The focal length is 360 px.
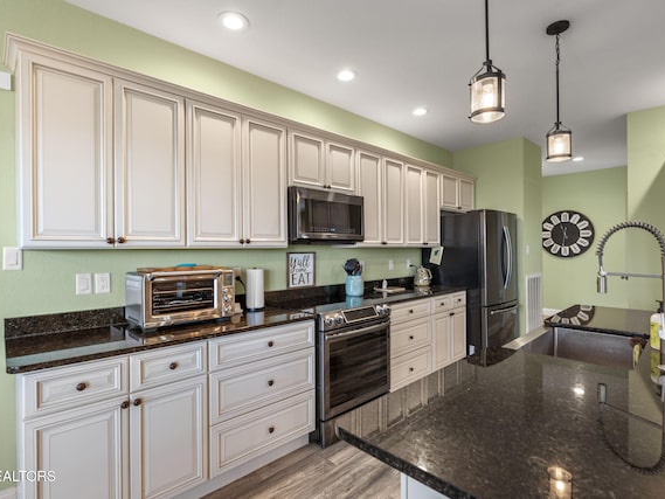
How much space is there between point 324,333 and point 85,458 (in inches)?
56.1

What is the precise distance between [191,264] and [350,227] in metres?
1.41

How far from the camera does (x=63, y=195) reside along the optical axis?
69.6 inches

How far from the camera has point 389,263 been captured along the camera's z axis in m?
4.08

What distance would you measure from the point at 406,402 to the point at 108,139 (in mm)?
1978

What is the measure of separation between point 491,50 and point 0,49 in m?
2.97

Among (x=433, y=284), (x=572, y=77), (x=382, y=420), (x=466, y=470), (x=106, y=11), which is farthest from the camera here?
(x=433, y=284)

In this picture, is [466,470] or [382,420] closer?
[466,470]

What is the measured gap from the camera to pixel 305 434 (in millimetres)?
2433

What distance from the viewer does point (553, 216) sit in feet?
22.5

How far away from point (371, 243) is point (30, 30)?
9.07 feet

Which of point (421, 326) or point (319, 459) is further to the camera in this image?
point (421, 326)

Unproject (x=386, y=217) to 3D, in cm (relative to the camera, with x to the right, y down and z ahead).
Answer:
(54, -32, 361)

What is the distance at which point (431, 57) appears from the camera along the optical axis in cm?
266

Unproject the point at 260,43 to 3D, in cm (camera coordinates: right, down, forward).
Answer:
(-50, -140, 241)

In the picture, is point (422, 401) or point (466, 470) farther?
point (422, 401)

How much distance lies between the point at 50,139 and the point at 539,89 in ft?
11.9

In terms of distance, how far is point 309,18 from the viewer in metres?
2.17

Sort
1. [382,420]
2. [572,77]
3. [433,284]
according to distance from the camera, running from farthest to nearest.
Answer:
[433,284], [572,77], [382,420]

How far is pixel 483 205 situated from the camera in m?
4.83

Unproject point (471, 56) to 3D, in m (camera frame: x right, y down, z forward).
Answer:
(1.02, -1.42, 2.64)

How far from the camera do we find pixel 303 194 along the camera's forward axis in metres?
2.79

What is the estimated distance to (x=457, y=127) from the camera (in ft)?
13.7
